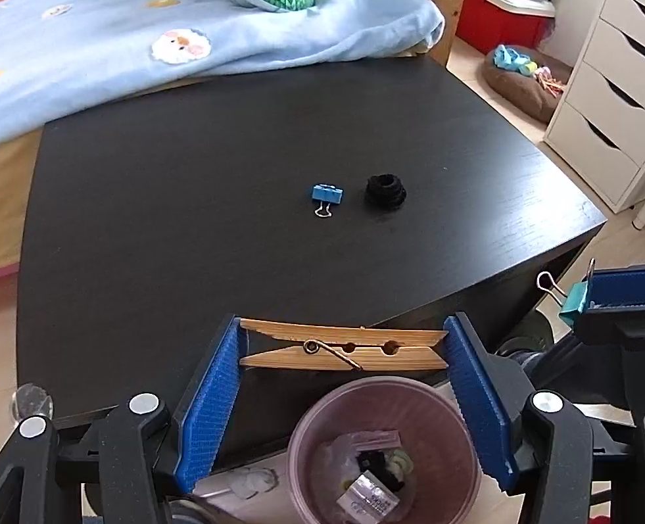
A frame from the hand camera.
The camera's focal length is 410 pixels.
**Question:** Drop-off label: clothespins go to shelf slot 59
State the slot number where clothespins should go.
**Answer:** Slot 59

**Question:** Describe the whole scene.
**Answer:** Two blue-padded gripper fingers hold a wooden clothespin above a pink bin with some trash in it. Behind it is a dark table with a blue binder clip and a small black ring-shaped item on top. A light blue patterned blanket and a white set of drawers are in the background.

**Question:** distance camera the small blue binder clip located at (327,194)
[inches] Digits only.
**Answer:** 14.1

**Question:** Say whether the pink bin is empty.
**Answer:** No, there is some trash inside it.

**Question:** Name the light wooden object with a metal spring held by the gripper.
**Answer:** A clothespin

